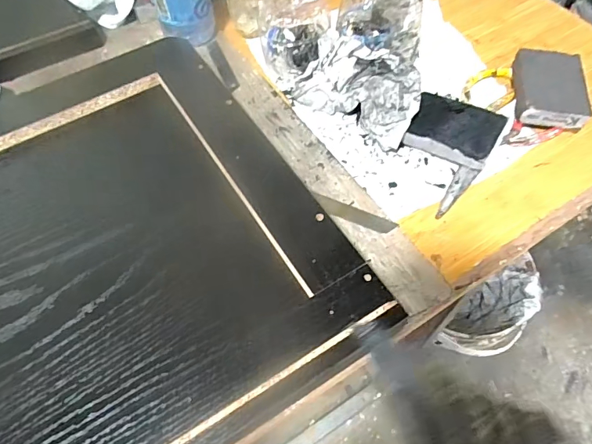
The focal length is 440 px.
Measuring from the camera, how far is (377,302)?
1.072 feet

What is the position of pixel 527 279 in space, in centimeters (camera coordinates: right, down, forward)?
(47.8, 11.8, 92.1)

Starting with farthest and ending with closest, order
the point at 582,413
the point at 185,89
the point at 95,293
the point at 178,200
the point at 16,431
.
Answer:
the point at 582,413, the point at 185,89, the point at 178,200, the point at 95,293, the point at 16,431

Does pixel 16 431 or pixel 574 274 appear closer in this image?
pixel 16 431

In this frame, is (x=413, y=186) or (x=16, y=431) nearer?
(x=16, y=431)

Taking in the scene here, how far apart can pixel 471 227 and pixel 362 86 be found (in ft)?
0.646

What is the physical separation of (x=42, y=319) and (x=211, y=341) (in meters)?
0.134

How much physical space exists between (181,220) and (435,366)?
0.241 m

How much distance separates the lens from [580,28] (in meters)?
0.601

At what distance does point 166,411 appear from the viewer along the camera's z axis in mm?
290

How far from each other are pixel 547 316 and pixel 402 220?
1.026 metres

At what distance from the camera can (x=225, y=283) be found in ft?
1.148

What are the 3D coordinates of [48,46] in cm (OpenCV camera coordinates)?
(-31.6, -22.4, 55.4)

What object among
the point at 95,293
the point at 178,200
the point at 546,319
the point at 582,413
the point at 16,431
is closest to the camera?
the point at 16,431

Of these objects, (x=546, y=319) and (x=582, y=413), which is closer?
(x=582, y=413)

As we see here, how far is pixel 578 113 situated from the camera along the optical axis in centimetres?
47.5

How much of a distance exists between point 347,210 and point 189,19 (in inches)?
12.60

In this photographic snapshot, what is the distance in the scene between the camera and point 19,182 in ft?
1.354

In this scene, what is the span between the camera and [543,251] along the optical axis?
1.354 metres

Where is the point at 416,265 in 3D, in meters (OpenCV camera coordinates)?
(0.111, 0.040, 0.409)

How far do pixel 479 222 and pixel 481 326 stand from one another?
0.656m

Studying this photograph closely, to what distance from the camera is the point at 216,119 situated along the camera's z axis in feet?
1.392

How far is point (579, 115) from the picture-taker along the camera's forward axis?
1.562 ft
